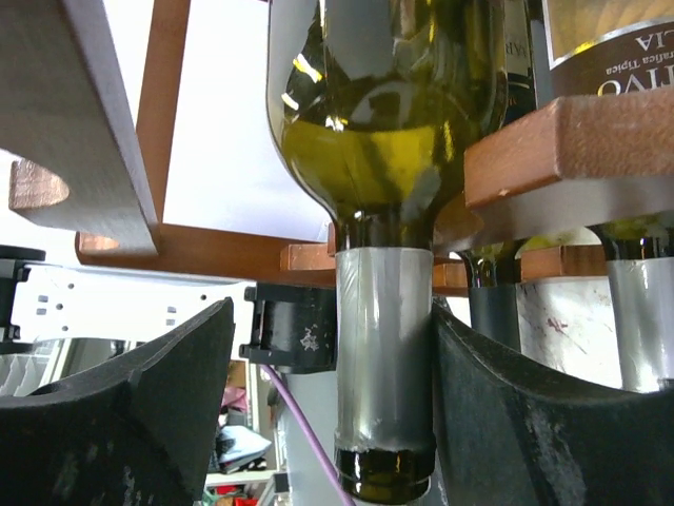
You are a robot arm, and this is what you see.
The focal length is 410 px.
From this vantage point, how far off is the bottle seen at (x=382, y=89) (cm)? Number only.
10.4
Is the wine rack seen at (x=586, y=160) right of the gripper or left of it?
right
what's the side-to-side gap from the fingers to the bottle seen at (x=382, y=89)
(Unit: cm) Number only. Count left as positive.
-1.7
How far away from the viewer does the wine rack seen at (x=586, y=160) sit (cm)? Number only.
7.8
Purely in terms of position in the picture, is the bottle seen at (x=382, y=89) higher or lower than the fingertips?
higher
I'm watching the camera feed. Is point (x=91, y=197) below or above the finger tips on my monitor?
above
